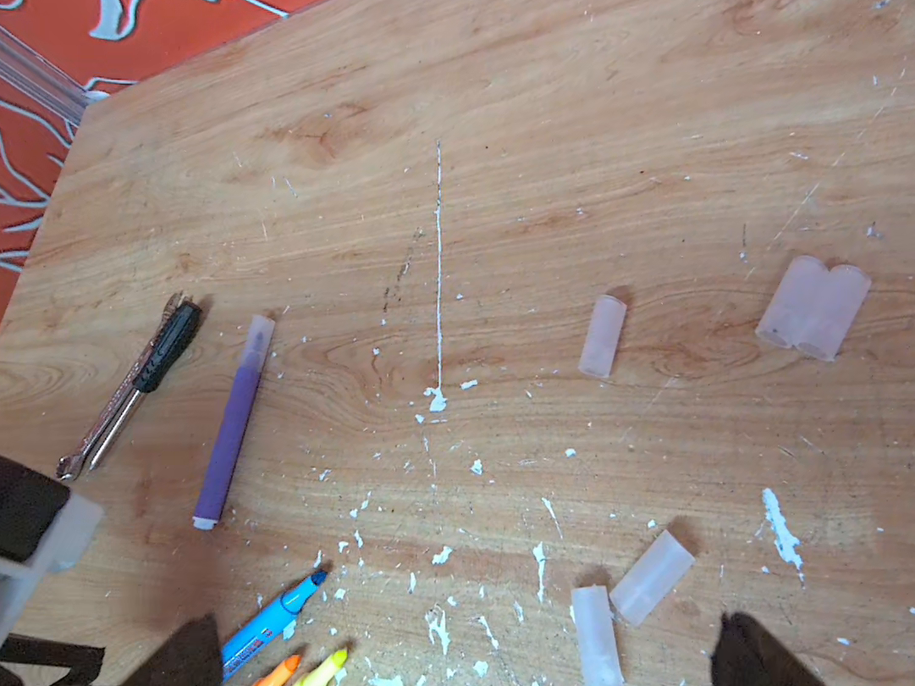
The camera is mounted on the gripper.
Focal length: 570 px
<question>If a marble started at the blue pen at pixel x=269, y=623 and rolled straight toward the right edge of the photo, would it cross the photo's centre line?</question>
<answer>yes</answer>
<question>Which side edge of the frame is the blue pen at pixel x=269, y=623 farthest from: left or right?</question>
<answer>right</answer>
